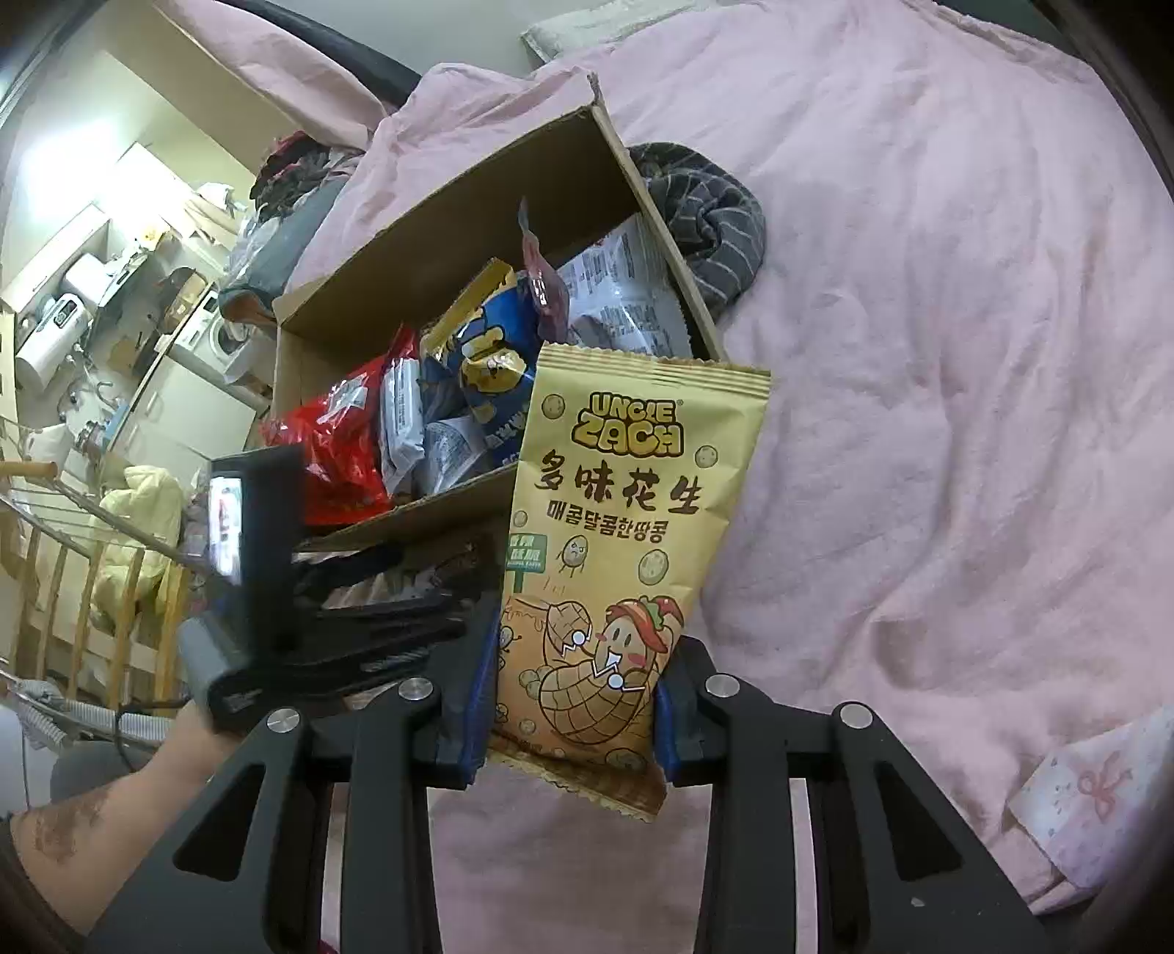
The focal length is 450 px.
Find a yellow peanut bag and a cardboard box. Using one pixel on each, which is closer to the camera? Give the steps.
Yellow peanut bag: pixel (624, 544), depth ≈ 8.7 cm
Cardboard box: pixel (470, 219), depth ≈ 24.9 cm
Depths: 8.7 < 24.9
Closer: yellow peanut bag
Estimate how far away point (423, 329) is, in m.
0.348
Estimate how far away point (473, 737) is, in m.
0.071
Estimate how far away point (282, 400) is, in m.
0.278
